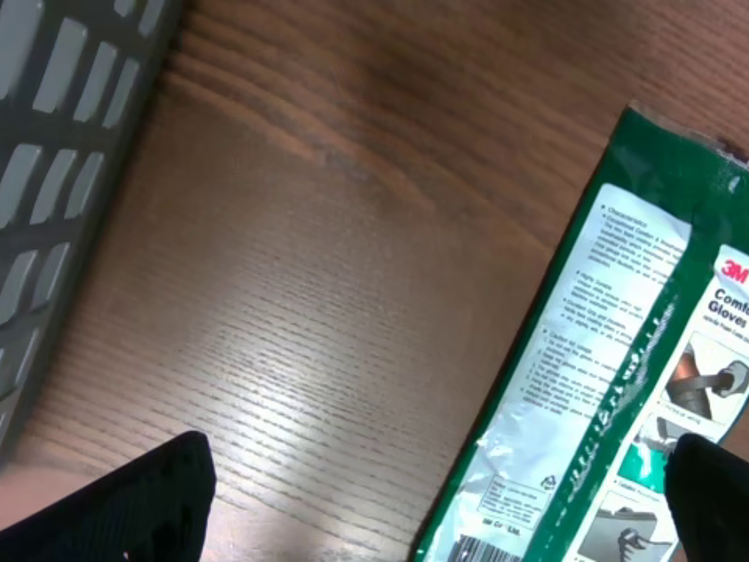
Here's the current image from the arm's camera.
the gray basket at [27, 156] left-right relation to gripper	Left
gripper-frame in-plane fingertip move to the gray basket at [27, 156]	Left by 11.5 cm, up by 4.2 cm
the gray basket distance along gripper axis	7.2 cm
